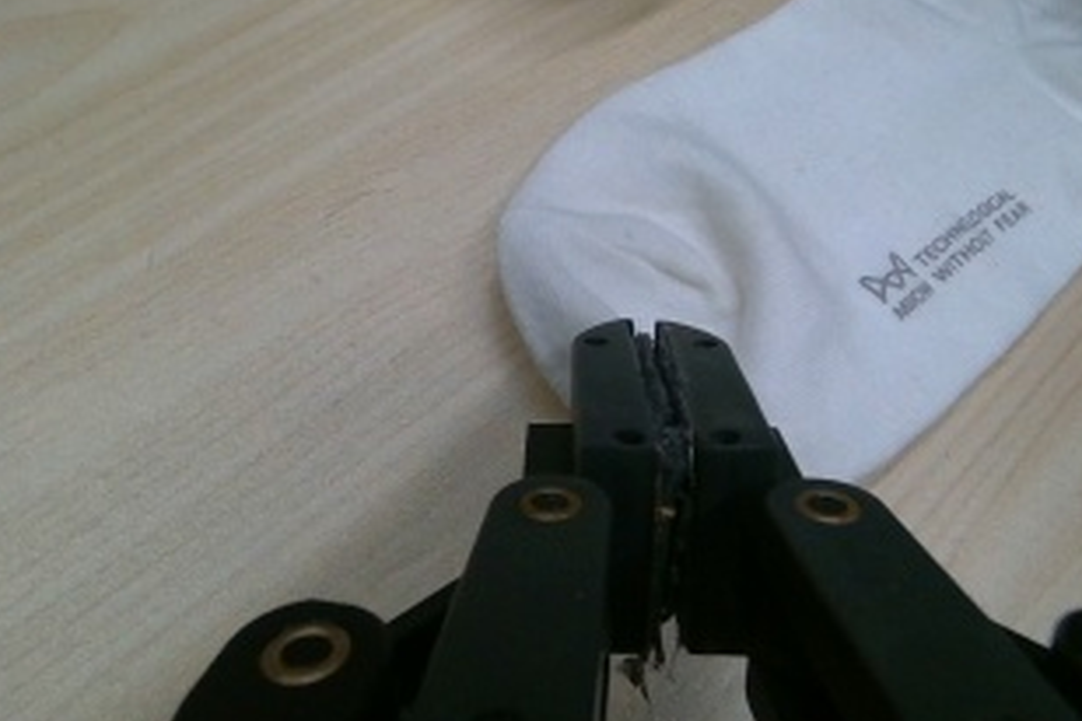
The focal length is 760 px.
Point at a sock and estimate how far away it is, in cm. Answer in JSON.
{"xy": [842, 194], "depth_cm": 13.5}
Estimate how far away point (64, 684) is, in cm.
9.2
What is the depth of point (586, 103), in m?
0.15
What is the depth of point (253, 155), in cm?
13.0
